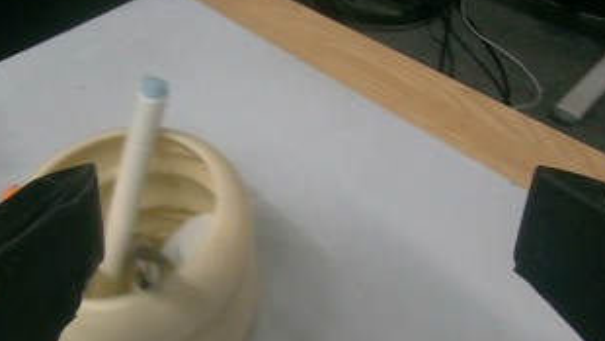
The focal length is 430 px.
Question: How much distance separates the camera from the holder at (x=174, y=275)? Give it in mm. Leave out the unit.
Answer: 143

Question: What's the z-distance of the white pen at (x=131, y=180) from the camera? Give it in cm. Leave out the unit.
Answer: 17.9

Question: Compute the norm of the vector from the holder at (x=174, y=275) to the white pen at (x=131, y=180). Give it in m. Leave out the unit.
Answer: 0.057

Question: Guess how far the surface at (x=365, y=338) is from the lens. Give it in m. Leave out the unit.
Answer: 0.232

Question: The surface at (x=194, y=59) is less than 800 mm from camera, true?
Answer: Yes.

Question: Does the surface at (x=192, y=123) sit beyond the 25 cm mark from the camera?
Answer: Yes.

